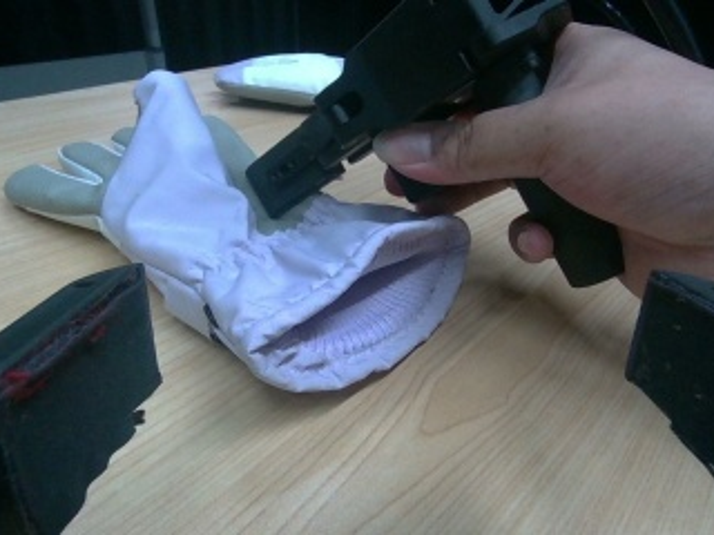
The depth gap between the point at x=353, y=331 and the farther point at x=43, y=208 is 7 centimetres.
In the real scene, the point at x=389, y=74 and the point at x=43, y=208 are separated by 19 centimetres, point to point.
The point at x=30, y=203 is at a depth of 24 centimetres.
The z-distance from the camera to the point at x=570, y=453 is 15 centimetres.
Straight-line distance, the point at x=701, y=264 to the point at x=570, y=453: 7 centimetres.
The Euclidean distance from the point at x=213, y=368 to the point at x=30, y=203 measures 15 centimetres.
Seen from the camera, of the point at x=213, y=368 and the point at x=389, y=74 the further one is the point at x=213, y=368.
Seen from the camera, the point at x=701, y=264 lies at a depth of 14 centimetres.
